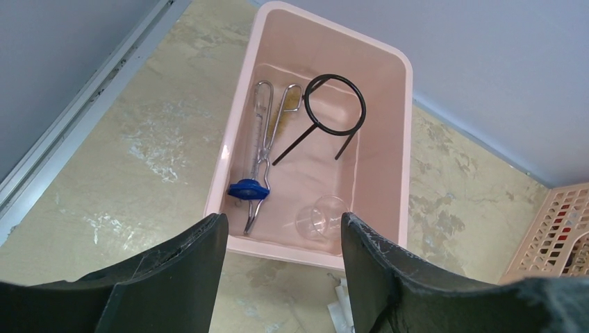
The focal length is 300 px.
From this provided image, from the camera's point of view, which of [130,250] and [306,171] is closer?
[130,250]

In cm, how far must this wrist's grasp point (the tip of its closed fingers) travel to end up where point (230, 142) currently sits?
16.0

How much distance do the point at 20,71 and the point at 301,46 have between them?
322 millimetres

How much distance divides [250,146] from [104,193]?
193mm

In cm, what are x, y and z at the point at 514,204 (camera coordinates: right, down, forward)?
(43.8, 7.1, 60.0)

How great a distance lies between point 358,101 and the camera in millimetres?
489

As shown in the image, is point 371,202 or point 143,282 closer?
point 143,282

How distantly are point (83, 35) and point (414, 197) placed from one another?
547mm

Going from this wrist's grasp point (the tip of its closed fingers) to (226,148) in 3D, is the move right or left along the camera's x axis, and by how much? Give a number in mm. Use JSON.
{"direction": "left", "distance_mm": 61}

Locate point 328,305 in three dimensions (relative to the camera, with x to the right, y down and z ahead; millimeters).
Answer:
(43, 194, 424)

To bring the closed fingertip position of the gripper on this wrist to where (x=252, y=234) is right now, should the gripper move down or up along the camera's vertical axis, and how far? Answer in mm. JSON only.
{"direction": "down", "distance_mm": 64}

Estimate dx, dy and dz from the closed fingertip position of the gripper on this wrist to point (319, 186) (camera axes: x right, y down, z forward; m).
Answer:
(0.039, 0.002, 0.316)

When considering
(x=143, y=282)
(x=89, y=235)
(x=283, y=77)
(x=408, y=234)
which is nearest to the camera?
(x=143, y=282)

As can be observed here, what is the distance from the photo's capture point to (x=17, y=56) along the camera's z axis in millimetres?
309

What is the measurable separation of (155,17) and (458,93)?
53.3 cm

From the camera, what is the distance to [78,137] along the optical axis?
1.246 feet

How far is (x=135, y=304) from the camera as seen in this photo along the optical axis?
0.064 meters

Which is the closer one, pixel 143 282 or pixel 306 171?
pixel 143 282

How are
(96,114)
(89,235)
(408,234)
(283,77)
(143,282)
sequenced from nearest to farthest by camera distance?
1. (143,282)
2. (89,235)
3. (96,114)
4. (283,77)
5. (408,234)

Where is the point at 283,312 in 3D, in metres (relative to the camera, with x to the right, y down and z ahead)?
(-0.022, 0.194, 0.402)

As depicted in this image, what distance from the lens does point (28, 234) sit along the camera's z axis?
334 millimetres

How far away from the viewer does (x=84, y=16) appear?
36.8cm

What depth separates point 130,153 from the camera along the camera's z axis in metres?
0.390

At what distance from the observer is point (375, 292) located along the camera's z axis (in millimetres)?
86

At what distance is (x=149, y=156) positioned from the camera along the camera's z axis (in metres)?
0.397

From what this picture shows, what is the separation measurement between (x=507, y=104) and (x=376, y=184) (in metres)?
0.324

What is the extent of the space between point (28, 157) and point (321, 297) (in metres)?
0.424
